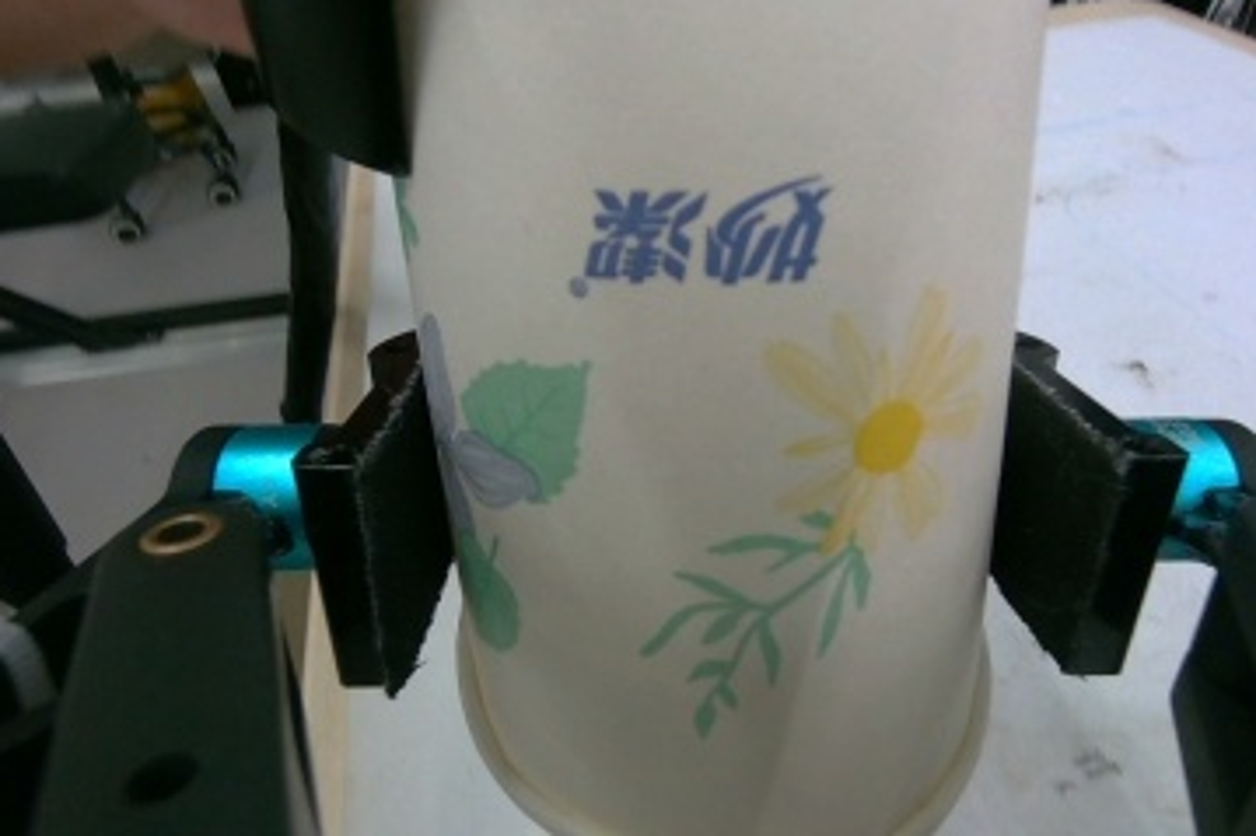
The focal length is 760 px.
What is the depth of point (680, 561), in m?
0.070
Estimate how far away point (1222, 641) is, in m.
0.069
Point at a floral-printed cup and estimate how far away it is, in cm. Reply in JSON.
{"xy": [711, 197], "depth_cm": 5.8}
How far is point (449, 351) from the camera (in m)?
0.072
